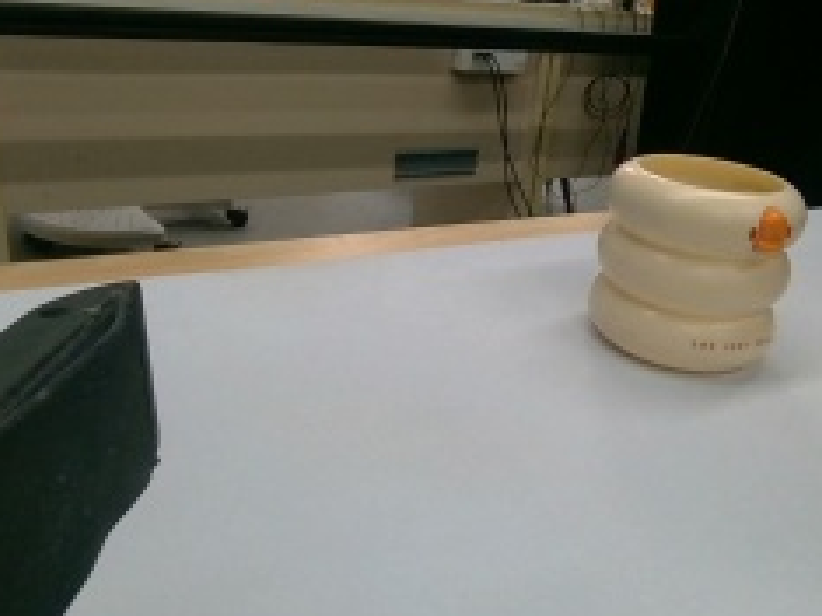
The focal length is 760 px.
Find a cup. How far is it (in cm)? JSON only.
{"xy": [704, 225], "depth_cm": 37.0}
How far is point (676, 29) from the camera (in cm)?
157.1
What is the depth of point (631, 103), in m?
1.881
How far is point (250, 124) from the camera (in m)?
1.504
